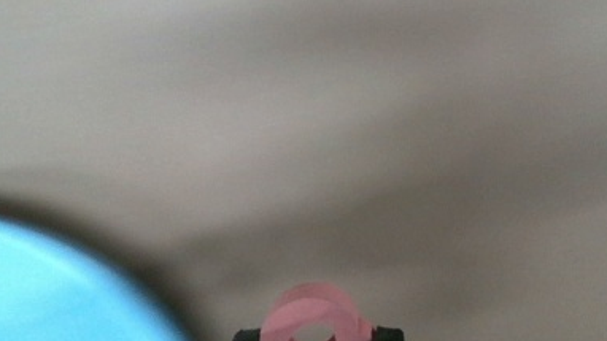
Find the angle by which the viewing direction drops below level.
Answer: 70°
